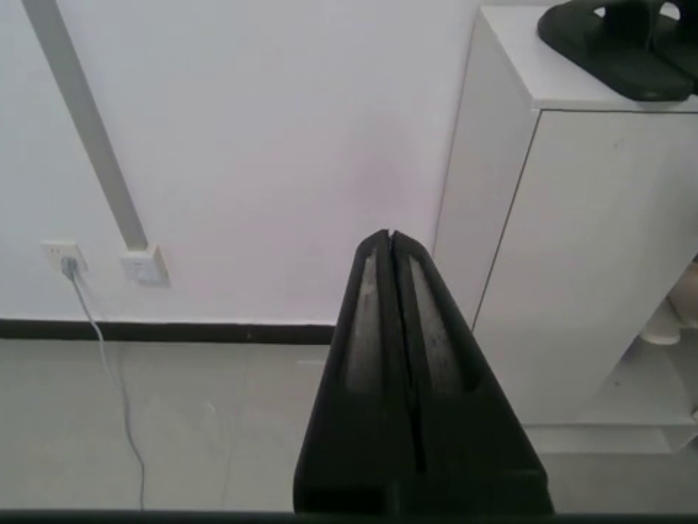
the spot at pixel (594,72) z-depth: 16.5 in
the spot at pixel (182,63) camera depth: 24.6 in
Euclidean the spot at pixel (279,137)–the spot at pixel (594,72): 16.9 in
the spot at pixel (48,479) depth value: 33.4 in
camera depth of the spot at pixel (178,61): 24.5 in
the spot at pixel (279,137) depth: 27.6 in
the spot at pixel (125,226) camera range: 31.2 in
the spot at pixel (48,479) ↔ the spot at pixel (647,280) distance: 40.5 in
